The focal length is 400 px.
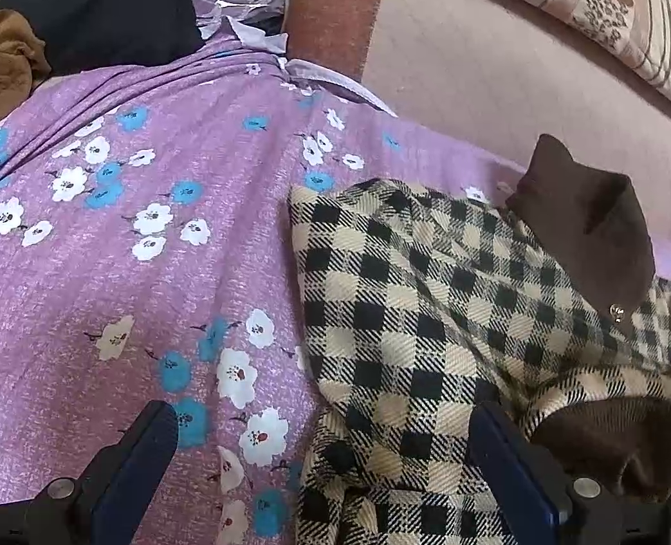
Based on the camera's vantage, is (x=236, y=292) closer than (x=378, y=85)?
Yes

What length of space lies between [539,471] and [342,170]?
0.26 meters

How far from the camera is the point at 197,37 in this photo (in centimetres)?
33.2

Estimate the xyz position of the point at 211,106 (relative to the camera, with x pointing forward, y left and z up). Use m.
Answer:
(0.306, 0.104, 0.143)

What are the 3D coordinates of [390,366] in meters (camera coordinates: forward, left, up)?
(0.166, -0.024, -0.040)

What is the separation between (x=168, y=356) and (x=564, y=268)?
0.28 m

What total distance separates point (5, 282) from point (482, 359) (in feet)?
0.86

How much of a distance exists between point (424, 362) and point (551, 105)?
1.211 ft

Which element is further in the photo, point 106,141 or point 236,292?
point 106,141

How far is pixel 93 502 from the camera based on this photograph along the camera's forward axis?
5.9 centimetres

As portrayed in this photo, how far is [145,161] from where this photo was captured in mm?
250

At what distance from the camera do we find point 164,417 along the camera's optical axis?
0.10 meters

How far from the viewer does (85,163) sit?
0.23 meters

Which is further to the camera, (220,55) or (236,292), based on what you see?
(220,55)

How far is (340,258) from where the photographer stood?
0.640 feet

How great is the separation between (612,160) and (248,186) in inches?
16.92

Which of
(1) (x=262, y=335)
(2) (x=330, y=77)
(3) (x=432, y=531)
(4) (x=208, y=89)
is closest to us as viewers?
(3) (x=432, y=531)

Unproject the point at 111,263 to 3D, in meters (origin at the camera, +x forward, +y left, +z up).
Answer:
(0.197, 0.125, 0.007)

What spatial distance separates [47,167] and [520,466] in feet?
0.97

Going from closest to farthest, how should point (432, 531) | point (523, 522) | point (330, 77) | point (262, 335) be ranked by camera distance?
point (523, 522) → point (432, 531) → point (262, 335) → point (330, 77)

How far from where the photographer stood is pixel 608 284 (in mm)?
269

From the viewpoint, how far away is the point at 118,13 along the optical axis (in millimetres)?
272

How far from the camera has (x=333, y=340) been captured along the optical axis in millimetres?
180
